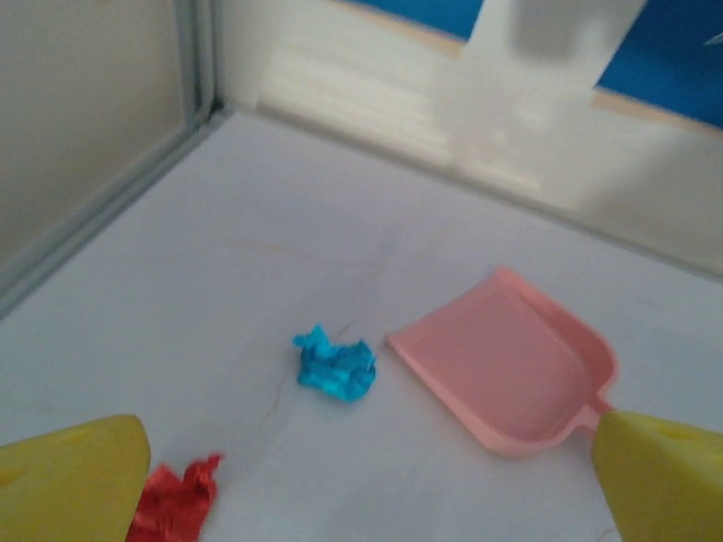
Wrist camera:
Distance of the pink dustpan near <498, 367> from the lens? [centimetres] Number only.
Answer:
33.0
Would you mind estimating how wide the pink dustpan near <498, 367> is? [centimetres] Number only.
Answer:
12.9
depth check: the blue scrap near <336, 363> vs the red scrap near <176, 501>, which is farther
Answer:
blue scrap
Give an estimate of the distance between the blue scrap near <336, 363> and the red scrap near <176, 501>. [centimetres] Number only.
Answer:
11.7
